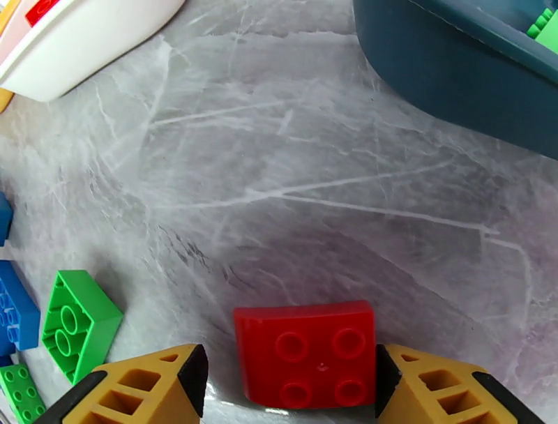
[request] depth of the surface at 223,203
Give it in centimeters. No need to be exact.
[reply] 11 cm.
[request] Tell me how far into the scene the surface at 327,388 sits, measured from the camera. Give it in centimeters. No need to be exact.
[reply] 8 cm.
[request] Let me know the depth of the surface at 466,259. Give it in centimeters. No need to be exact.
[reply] 9 cm.
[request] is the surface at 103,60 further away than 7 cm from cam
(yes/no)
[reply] Yes.
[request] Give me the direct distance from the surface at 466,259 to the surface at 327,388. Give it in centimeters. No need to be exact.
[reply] 7 cm.
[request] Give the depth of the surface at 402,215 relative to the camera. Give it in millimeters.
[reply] 97 mm.
